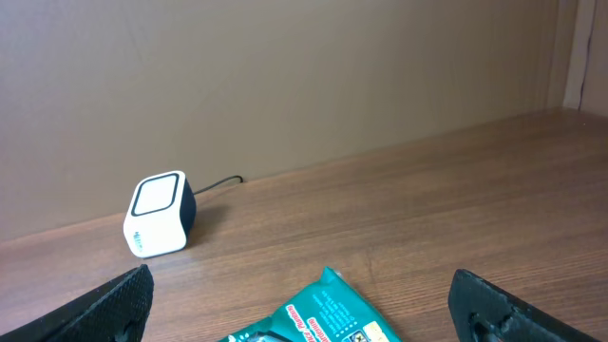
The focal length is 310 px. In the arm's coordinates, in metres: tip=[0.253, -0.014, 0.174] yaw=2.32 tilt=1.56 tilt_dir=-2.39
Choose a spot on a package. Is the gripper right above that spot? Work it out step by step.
Package: pixel (326, 314)
Spot straight below the gripper: below the image
Gap right in the image ≈ -0.016 m
Gap up in the image ≈ 0.118 m
Image right, in the arm's axes = (cos(yaw), sin(yaw)) = (cos(2.32), sin(2.32)) = (-0.681, 0.732)
Image up, in the arm's axes = (-sin(yaw), cos(yaw)) = (-0.732, -0.681)
Move = gap right × image right + gap up × image up = -0.016 × (-0.681, 0.732) + 0.118 × (-0.732, -0.681) = (-0.075, -0.092) m
Goal = tip + move = (0.253, -0.014) + (-0.075, -0.092) = (0.178, -0.106) m
Length of the move = √((-0.075)² + (-0.092)²) = 0.119 m
Lined up (within 0.02 m)? 0.119 ≥ 0.02, so no
